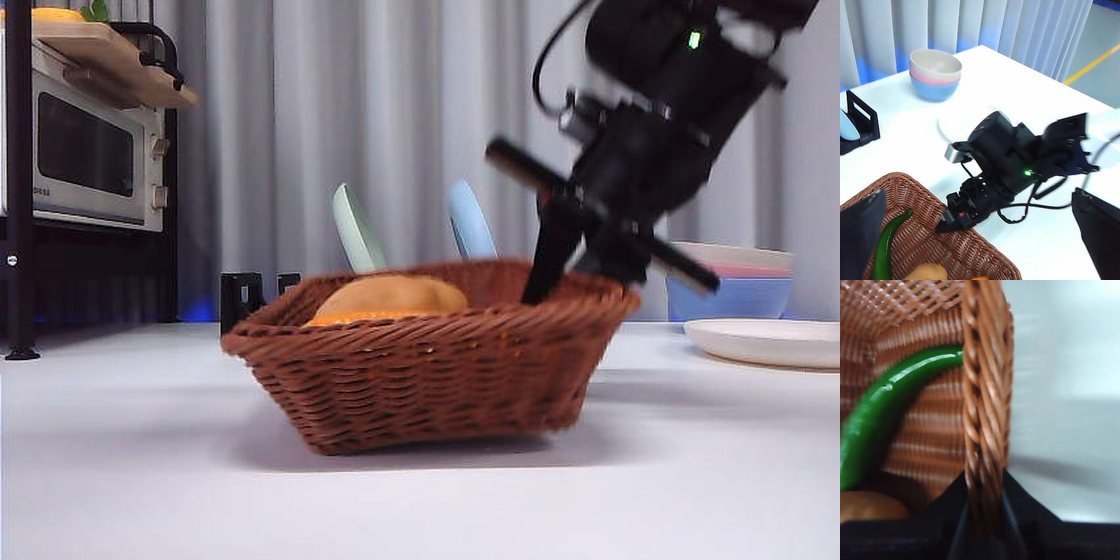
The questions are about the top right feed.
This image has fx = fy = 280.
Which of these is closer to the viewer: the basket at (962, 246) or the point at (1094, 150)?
The point at (1094, 150) is nearer.

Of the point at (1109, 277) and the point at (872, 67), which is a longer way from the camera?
That would be the point at (872, 67).

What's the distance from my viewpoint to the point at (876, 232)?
Somewhere near 0.119 metres.

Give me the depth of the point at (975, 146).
Its depth is about 0.387 metres.

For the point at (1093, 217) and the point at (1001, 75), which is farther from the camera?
The point at (1001, 75) lies farther out.

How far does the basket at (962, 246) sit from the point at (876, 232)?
Close to 0.378 metres.

